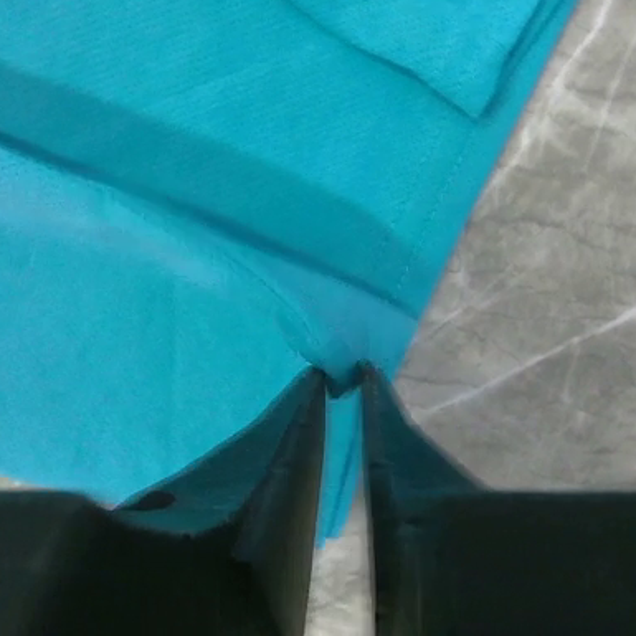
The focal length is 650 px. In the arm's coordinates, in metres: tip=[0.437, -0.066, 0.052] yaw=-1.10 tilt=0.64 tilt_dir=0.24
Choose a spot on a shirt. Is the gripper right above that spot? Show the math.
Shirt: pixel (121, 157)
Going straight down, the gripper lands at: (327, 339)
Error right in the picture ≈ -0.051 m
Error up in the picture ≈ 0.050 m
Picture right, in the arm's axes = (cos(yaw), sin(yaw)) = (cos(-1.10), sin(-1.10)) = (0.454, -0.891)
Picture up, in the arm's axes = (-sin(yaw), cos(yaw)) = (0.891, 0.454)
Move = error right · picture right + error up · picture up = -0.051 · (0.454, -0.891) + 0.050 · (0.891, 0.454) = (0.021, 0.068) m
Goal = tip + move = (0.437, -0.066) + (0.021, 0.068) = (0.458, 0.002) m
Length of the move = √(0.021² + 0.068²) = 0.071 m
Lined up (within 0.02 m)? 0.071 ≥ 0.02, so no
